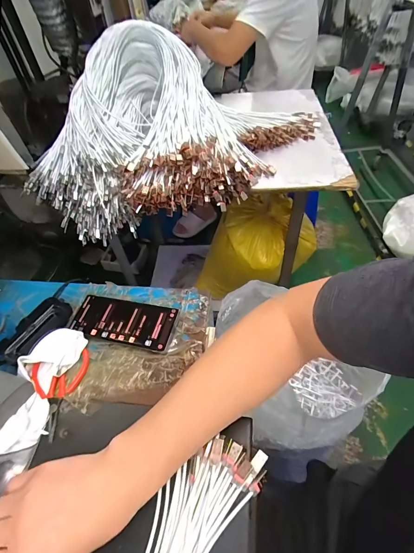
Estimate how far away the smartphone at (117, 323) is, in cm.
46.3
